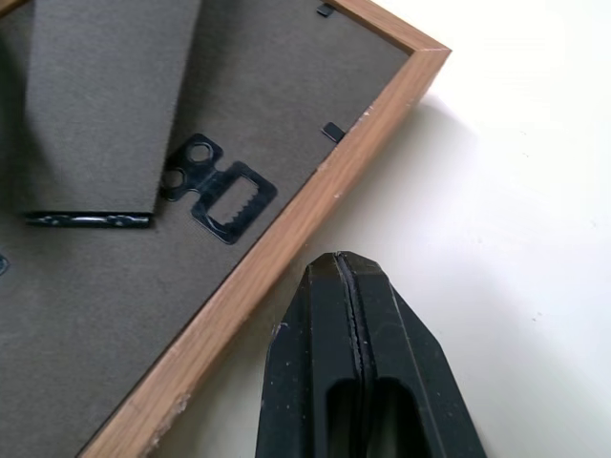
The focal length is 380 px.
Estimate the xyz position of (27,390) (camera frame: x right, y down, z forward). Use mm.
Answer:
(-58, 34, 79)

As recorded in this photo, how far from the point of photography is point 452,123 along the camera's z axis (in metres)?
0.133

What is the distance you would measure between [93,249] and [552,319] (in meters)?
0.123

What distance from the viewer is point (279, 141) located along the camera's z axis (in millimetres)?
106

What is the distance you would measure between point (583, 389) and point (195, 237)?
0.107m

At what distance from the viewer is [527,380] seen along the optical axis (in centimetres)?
9.8

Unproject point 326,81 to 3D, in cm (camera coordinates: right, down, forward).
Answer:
(0.8, -4.5, 11.4)

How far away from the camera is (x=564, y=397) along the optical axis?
0.096m

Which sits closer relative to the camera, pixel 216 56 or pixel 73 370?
pixel 73 370

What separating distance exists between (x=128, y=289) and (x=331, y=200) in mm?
53

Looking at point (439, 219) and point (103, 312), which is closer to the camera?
point (103, 312)

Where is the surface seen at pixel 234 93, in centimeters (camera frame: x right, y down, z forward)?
(-2.0, -4.0, 11.2)

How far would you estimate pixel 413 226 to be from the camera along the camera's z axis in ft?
0.384

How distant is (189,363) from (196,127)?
64 millimetres

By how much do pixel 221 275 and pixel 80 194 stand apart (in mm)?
42

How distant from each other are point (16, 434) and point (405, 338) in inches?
3.16

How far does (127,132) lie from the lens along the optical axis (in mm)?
99

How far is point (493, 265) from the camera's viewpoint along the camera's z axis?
111 mm

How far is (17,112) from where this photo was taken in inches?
4.12

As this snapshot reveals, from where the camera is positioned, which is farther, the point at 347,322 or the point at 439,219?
the point at 439,219

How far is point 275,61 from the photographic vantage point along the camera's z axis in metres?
0.116
